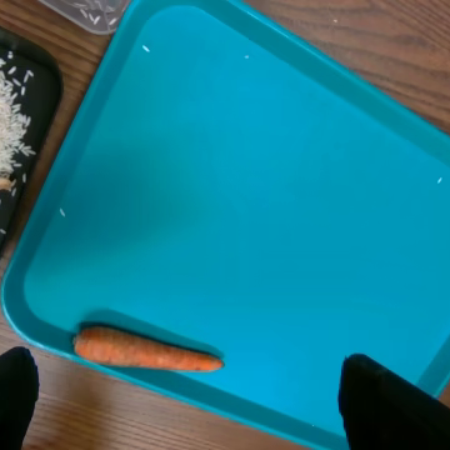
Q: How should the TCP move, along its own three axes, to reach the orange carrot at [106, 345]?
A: left by 2.6 inches / down by 6.2 inches / forward by 7.0 inches
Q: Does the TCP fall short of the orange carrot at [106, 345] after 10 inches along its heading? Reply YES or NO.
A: NO
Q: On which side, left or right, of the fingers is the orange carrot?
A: left
